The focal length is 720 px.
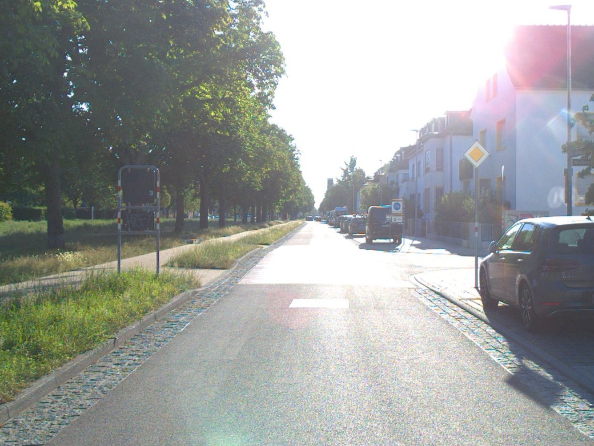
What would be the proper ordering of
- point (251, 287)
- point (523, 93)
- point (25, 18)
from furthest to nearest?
point (523, 93), point (251, 287), point (25, 18)

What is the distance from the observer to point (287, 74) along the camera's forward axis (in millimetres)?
32478

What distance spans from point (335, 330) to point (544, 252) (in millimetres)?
2894

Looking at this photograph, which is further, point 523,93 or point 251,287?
point 523,93

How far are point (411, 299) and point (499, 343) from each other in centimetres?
467

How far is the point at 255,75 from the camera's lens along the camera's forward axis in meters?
31.6

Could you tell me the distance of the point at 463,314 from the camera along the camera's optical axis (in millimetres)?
10993

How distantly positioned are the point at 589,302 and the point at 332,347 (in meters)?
3.29

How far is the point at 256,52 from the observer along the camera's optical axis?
29808mm

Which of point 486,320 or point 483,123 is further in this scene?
point 483,123

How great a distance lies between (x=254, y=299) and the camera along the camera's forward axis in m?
12.9

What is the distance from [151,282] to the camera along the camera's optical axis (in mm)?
12650

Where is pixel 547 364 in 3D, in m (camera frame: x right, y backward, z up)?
(2.59, -7.33, -1.40)

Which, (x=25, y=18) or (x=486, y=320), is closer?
(x=486, y=320)

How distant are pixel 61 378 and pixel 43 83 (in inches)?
626

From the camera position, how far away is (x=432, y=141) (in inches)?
2207

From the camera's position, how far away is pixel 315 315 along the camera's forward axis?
1044 centimetres

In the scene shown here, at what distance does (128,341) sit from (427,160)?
5165 cm

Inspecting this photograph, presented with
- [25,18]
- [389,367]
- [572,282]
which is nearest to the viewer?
[389,367]

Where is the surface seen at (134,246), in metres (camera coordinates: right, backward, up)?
(-5.89, -26.51, -0.81)

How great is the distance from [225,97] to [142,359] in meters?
26.6

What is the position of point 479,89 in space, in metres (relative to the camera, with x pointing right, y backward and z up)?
(11.22, -43.36, 7.77)

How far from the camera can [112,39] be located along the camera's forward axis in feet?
65.0
